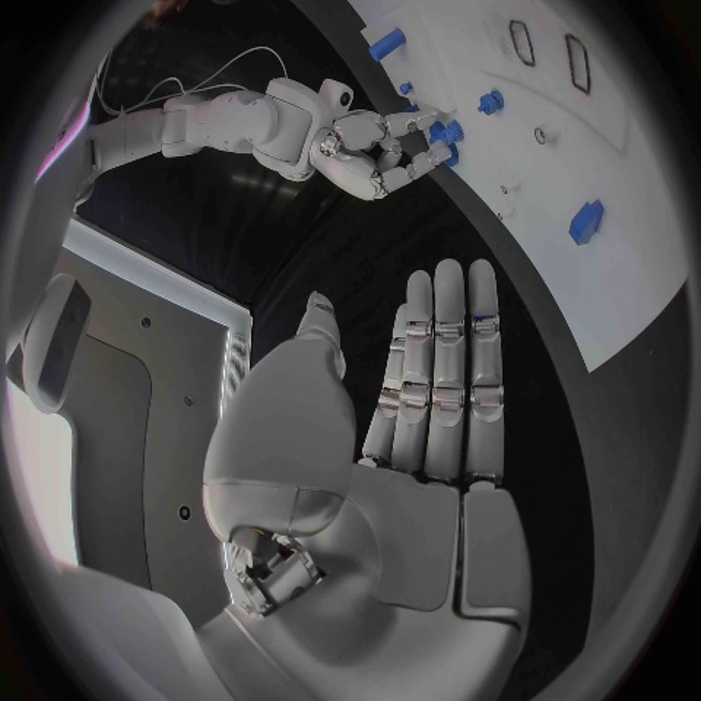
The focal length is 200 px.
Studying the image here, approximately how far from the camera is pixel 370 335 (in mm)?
737

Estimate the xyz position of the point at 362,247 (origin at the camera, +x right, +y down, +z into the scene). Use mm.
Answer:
(41, -382, 879)

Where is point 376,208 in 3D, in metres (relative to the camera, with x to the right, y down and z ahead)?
(0.109, -0.563, 0.887)

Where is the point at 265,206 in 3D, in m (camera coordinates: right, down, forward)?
(-0.559, -0.719, 1.049)

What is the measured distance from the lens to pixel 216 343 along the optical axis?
4.258ft

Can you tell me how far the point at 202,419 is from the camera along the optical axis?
41.11 inches

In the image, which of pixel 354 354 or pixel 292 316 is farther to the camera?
pixel 292 316

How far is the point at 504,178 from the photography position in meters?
0.141

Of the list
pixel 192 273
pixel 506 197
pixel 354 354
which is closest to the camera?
pixel 506 197

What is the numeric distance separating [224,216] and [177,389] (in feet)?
3.065

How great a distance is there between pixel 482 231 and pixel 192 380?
5.164ft

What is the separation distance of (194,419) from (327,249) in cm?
121.1

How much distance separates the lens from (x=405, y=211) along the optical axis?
76.0 centimetres

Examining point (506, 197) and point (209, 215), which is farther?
point (209, 215)

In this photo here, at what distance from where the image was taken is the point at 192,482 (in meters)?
0.846

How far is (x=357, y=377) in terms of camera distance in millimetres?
731

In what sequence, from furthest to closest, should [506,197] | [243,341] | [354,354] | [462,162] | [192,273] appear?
[243,341] → [192,273] → [354,354] → [462,162] → [506,197]

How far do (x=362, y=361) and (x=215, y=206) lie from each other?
1.145 m

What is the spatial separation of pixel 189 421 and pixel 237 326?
0.732 meters

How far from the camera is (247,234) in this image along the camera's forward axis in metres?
1.137

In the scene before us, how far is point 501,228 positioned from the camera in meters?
0.211

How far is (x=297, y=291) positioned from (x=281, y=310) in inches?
7.00
